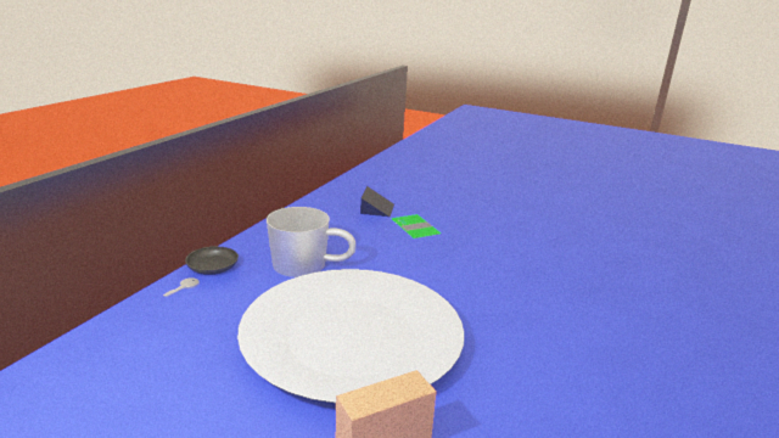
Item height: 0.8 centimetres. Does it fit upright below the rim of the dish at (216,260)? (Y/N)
Y
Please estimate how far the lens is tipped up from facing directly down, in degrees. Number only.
66
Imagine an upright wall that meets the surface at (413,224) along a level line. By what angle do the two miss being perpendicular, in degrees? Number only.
0
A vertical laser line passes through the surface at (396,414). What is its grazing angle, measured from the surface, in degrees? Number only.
0
